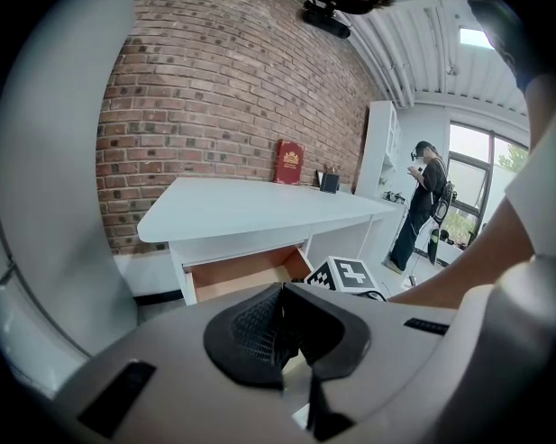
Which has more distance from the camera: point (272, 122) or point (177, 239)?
Point (272, 122), by depth.
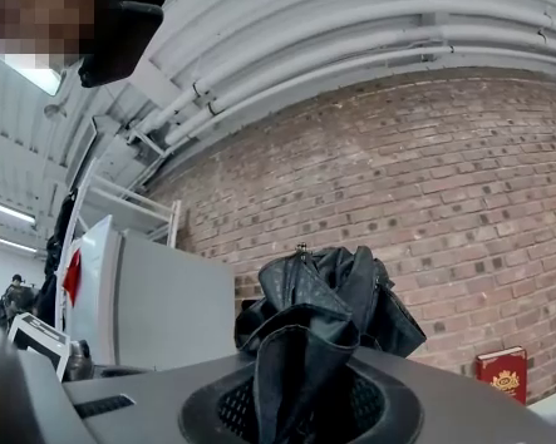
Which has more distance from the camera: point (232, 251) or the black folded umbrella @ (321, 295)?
Point (232, 251), by depth.
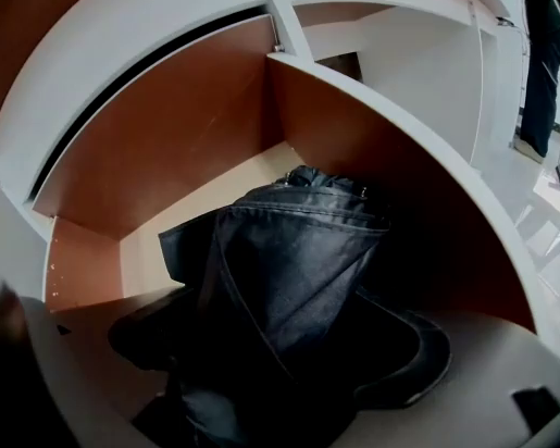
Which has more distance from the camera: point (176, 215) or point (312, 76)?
Point (176, 215), by depth.
